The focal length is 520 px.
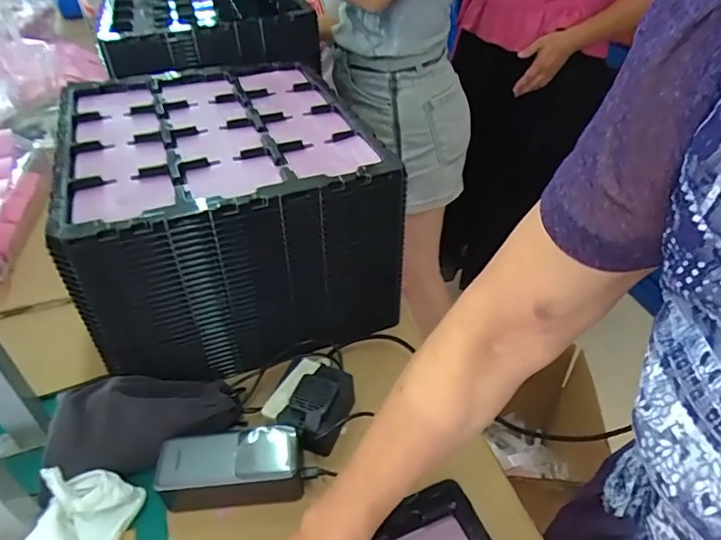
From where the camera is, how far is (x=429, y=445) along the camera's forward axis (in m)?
0.407

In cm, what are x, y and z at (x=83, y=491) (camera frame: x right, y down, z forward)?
(-26.1, 20.8, 48.8)

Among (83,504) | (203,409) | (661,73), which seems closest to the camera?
(661,73)

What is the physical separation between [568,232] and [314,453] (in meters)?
0.355

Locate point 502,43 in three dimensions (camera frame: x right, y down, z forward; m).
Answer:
(0.314, -0.504, 1.151)

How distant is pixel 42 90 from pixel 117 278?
92.0 cm

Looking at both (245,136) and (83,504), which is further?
(245,136)

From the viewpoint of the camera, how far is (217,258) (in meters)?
0.513

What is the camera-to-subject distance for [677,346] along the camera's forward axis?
0.836 feet

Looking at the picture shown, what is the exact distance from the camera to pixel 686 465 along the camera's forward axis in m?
0.239

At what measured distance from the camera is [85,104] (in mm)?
653

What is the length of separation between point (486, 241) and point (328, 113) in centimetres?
95.7

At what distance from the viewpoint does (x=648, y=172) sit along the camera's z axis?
10.03 inches

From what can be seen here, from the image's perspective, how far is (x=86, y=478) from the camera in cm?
48.7

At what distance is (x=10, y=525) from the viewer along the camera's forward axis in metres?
0.424

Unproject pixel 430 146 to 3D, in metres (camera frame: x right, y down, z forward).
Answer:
(0.128, -0.226, 0.952)

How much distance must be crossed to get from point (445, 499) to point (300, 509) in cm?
13.7

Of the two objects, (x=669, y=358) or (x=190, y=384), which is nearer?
(x=669, y=358)

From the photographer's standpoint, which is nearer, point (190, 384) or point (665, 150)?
point (665, 150)

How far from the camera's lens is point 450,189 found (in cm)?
101.8

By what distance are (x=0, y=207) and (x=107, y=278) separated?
425 mm

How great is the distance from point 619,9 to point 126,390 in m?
1.091

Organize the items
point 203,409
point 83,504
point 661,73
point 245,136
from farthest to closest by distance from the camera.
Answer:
point 245,136 → point 203,409 → point 83,504 → point 661,73
